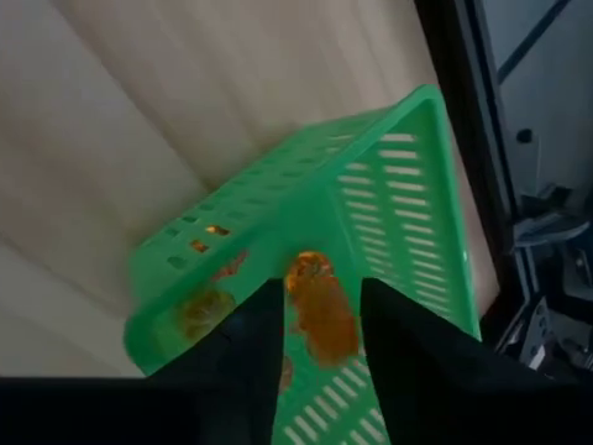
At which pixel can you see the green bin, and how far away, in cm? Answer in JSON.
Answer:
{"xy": [378, 210], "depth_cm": 16.5}

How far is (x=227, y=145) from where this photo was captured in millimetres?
149

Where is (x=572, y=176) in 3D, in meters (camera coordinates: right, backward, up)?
(1.702, -2.512, 0.285)

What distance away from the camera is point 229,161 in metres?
0.151

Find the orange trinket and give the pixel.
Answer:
(315, 297)

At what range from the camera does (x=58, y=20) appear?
107 millimetres

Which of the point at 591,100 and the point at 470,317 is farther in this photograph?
the point at 591,100

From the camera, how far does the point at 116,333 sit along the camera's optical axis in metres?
0.140

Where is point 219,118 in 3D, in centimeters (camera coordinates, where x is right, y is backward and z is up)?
(-2.8, -14.4, 3.8)

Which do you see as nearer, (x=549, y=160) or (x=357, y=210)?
(x=357, y=210)

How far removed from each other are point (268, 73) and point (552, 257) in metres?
1.883

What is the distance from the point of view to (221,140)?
5.78 inches

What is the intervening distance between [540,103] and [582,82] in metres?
0.482

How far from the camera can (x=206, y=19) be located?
132mm

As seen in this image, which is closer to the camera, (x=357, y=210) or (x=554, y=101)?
(x=357, y=210)

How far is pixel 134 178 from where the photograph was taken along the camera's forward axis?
0.131 m

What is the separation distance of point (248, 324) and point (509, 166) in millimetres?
229

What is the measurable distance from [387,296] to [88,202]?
95mm

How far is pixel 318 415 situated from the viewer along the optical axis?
19.5 centimetres
